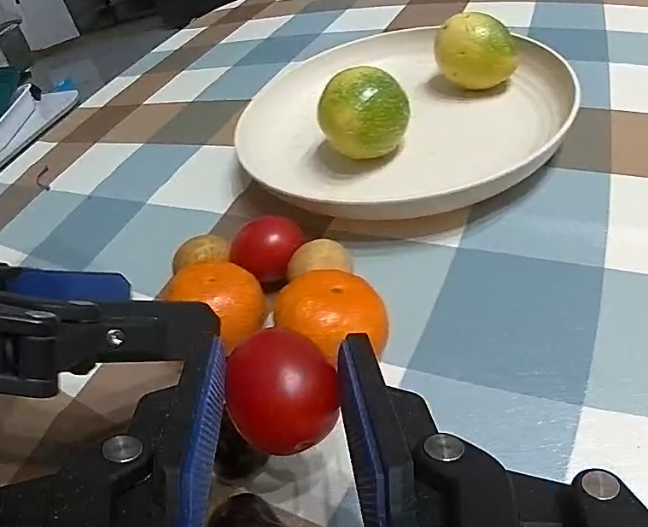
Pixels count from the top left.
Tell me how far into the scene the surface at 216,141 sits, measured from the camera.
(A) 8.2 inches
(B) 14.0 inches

B

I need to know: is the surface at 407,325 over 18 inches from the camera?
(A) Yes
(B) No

B

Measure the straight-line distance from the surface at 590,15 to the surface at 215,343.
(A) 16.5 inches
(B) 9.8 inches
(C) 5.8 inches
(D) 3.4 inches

A

